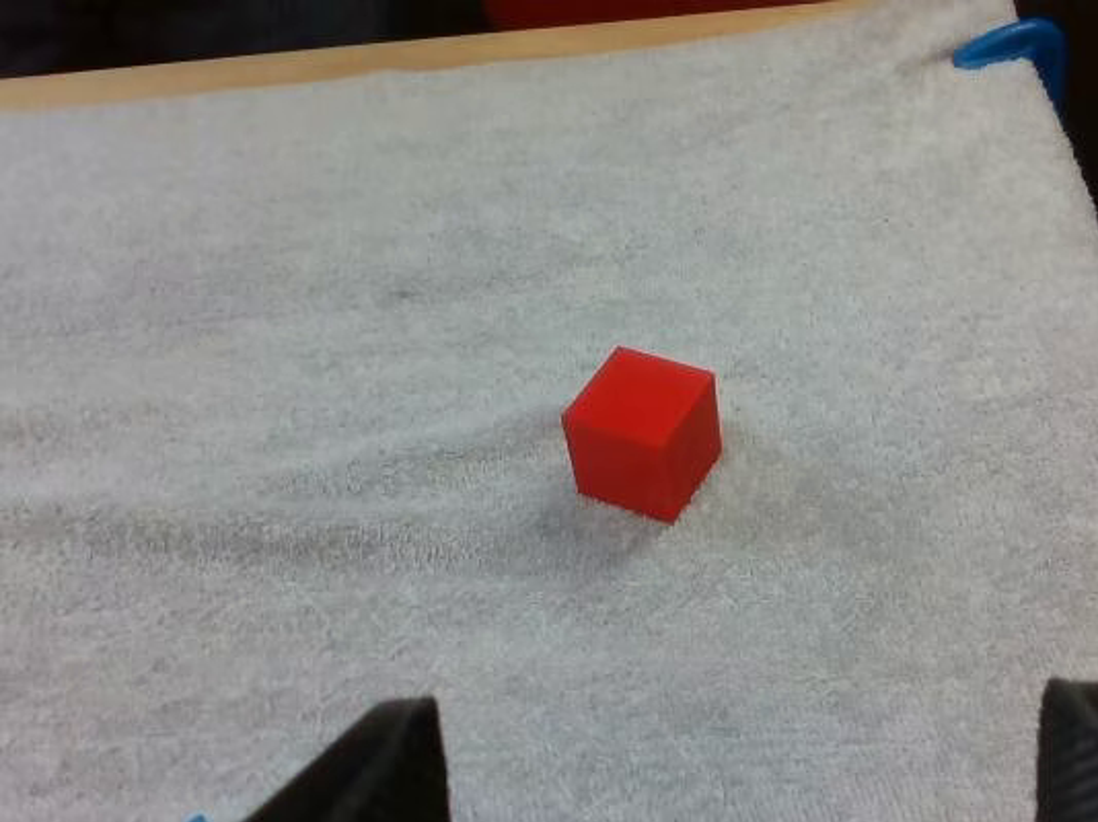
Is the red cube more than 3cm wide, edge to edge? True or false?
true

